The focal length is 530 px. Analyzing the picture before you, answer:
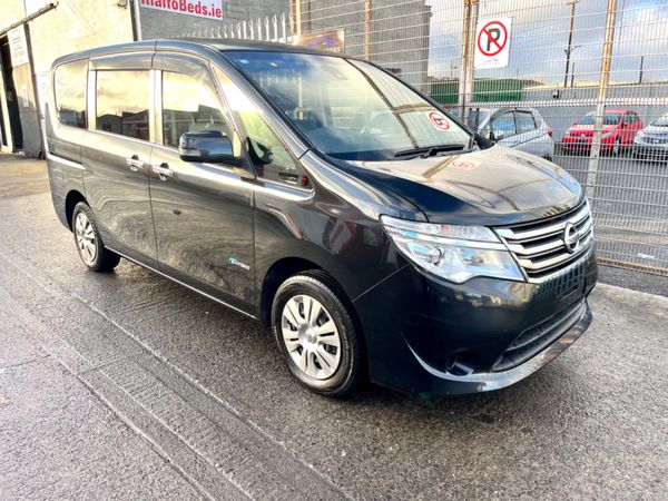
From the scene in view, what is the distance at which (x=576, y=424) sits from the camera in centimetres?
274

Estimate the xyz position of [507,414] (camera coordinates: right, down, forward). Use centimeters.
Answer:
(94, 89, 284)

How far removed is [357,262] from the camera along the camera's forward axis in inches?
99.9

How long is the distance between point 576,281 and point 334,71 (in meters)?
2.09

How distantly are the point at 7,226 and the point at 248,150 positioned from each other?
19.2 ft

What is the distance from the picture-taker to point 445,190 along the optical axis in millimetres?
2537

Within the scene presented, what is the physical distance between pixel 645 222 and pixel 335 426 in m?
3.83

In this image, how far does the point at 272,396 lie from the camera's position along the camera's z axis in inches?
118

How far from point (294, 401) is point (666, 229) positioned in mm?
3934

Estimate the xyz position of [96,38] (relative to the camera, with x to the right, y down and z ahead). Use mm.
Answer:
(-5616, -5011, 12406)

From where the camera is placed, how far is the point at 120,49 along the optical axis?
4.14 meters

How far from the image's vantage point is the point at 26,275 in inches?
200

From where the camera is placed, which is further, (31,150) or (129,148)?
(31,150)

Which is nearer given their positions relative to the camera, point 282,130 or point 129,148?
point 282,130

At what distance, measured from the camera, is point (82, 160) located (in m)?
4.58

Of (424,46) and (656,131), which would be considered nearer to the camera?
(656,131)

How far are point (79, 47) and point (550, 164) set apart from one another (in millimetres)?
13353

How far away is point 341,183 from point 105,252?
10.2 feet

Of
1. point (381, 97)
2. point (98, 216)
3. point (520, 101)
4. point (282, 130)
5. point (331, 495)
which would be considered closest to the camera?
point (331, 495)

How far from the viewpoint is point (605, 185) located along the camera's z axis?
5109mm

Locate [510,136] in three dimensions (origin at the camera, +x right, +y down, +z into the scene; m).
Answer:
(1.98, -1.28, 5.90)

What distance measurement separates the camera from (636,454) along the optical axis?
2518mm

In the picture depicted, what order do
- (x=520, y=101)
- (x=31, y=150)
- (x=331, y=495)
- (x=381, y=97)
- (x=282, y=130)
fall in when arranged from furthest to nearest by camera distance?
1. (x=31, y=150)
2. (x=520, y=101)
3. (x=381, y=97)
4. (x=282, y=130)
5. (x=331, y=495)
